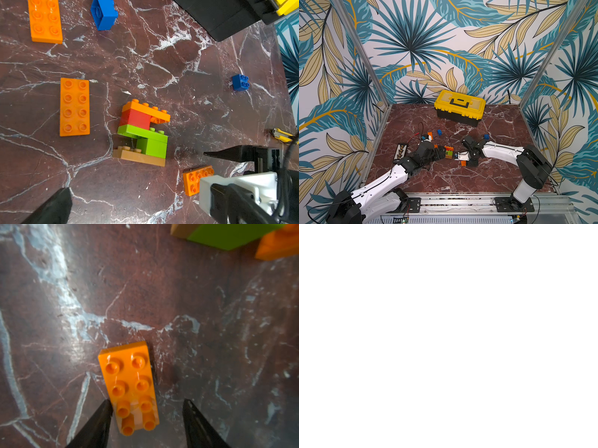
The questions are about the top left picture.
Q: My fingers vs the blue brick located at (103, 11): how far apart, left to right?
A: 57 millimetres left
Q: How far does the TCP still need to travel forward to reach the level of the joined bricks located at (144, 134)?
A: About 105 millimetres
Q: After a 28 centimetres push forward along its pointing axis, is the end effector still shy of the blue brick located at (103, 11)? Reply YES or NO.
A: NO
